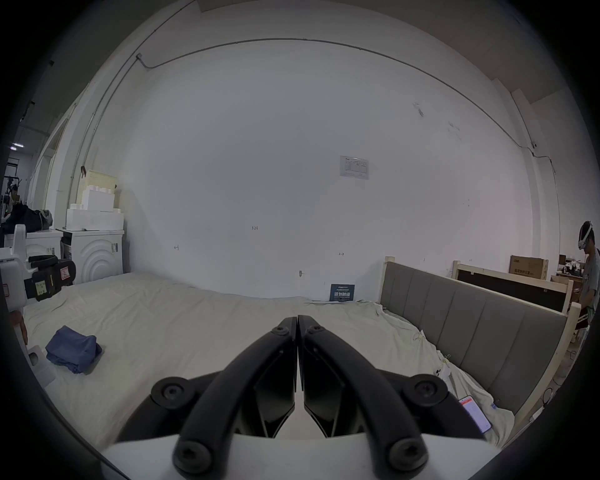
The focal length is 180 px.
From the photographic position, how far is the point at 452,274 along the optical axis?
1.26 meters

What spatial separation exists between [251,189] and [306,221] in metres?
0.45

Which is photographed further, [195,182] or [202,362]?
[195,182]

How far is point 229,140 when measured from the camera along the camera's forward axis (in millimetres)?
1150

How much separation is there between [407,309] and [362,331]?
0.28m

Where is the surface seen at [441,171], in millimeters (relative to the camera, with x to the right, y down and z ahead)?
(1300, -641, 1220)

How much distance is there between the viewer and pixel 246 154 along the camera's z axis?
1162mm

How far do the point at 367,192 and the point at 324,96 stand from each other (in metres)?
0.91

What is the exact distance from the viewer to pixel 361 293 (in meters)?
1.23

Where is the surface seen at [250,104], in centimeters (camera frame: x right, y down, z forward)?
(-41.0, -111.0, 113.9)

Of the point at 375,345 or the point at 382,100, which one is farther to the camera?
the point at 382,100

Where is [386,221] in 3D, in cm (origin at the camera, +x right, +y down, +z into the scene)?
(63.7, -14.0, 122.1)

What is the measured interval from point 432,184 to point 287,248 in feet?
4.43

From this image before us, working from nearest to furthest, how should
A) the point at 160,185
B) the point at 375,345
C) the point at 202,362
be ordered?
the point at 202,362 < the point at 375,345 < the point at 160,185

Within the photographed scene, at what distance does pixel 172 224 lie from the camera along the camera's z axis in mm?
1159

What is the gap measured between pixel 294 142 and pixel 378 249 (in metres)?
1.00

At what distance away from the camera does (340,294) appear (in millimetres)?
1220

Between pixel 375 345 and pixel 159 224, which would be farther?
pixel 159 224

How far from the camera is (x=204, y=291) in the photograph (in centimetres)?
106.3

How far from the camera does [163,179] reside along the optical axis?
1140mm

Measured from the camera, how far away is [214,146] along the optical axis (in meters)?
1.15

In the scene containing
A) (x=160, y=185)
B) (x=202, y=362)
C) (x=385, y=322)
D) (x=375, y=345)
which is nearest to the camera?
(x=202, y=362)

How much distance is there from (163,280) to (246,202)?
886 millimetres
